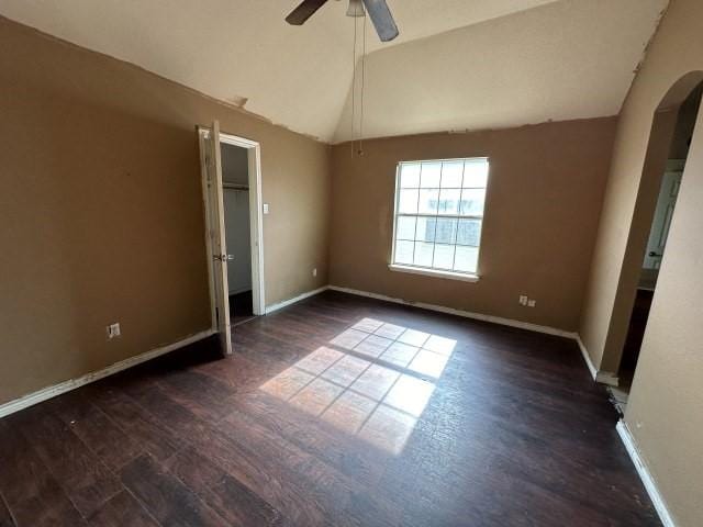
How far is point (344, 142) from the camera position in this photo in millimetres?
4293

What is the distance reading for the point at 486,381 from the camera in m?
2.37

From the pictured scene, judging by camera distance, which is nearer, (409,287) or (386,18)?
(386,18)

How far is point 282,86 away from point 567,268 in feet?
12.0

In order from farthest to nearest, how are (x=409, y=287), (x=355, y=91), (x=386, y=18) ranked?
1. (x=409, y=287)
2. (x=355, y=91)
3. (x=386, y=18)

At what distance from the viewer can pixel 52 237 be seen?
1.92 m

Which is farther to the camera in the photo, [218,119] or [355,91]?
[355,91]

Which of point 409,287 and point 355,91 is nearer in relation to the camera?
point 355,91

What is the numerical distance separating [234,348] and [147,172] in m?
1.72

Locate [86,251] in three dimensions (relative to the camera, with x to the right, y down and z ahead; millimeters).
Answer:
(-1932, -84, 2082)

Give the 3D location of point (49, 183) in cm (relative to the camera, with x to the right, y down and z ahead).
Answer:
(-197, -52, 187)

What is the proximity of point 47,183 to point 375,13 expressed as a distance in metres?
2.33

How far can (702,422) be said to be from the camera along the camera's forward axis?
3.84ft

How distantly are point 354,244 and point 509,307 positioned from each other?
2312mm

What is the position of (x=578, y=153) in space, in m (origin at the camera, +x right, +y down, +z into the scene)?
(2.35, -1.15, 2.97)

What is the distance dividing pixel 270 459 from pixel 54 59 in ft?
9.18

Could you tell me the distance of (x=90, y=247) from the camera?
2098 mm

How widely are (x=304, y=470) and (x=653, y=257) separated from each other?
465 centimetres

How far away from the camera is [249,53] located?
2.51 m

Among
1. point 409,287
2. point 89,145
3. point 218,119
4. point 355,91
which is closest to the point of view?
point 89,145

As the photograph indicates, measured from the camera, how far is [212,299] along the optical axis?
2.99 metres

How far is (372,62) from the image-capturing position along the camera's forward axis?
3.09m

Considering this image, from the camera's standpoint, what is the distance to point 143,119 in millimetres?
2279
